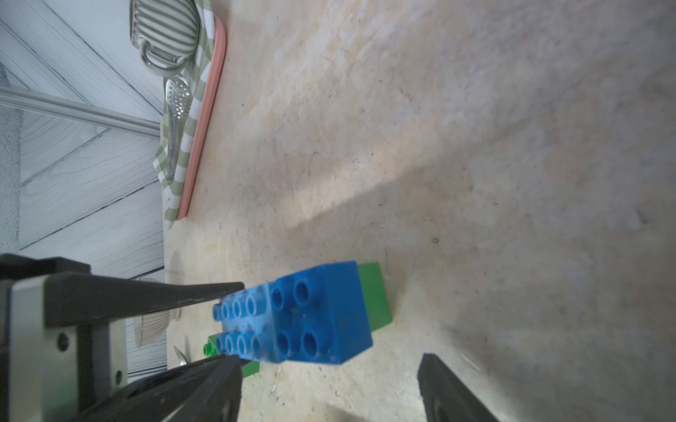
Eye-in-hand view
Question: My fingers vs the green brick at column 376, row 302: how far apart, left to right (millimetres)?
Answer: Roughly 21 mm right for the green brick at column 376, row 302.

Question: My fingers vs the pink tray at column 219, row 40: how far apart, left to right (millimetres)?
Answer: Roughly 140 mm left for the pink tray at column 219, row 40.

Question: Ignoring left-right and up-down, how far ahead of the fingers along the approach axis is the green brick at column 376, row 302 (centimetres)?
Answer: Looks like 3 cm.

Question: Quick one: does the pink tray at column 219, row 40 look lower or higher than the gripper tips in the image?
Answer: In the image, the pink tray at column 219, row 40 appears higher than the gripper tips.

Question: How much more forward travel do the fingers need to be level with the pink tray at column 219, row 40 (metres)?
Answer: Looks like 0.28 m.

